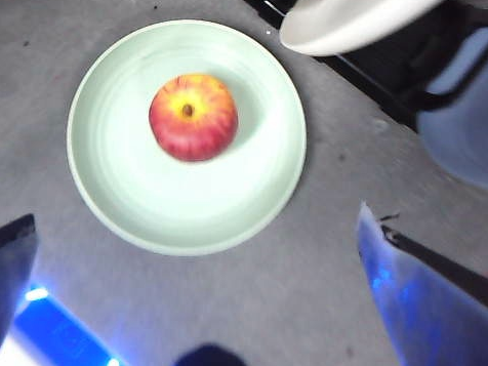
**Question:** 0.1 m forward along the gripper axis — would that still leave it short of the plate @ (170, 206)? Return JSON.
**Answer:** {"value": true}

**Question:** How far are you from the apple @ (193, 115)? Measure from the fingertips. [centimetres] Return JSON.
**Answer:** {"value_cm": 21.1}

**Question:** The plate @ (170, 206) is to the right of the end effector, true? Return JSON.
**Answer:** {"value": false}

